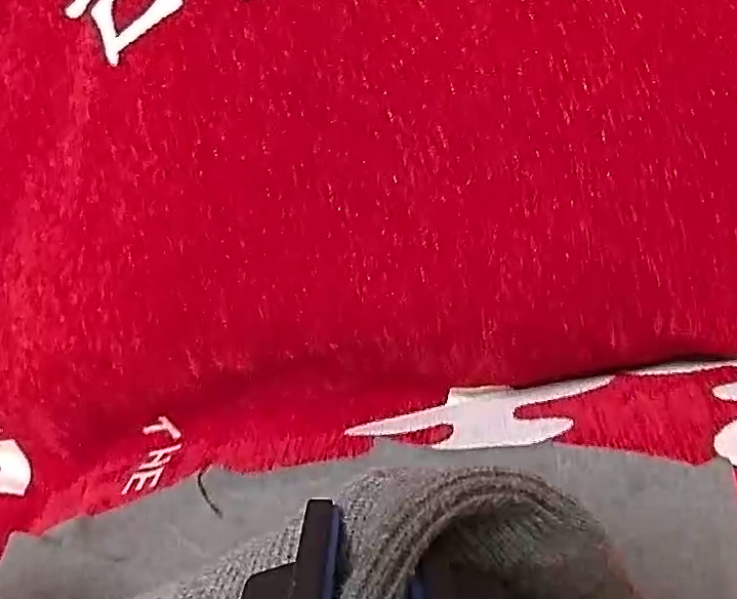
Give me the range from the camera to the spot at pixel (96, 115).
A: 7.7 inches
B: 15.9 inches
=> B: 15.9 inches
The spot at pixel (269, 500) is how far from the spot at pixel (651, 511)?
A: 24.5 inches
B: 8.9 inches
C: 12.5 inches
D: 17.5 inches
=> B: 8.9 inches
Depth to the spot at pixel (344, 291), please.
A: 42.5 inches
B: 24.9 inches
C: 72.7 inches
D: 14.5 inches
=> D: 14.5 inches
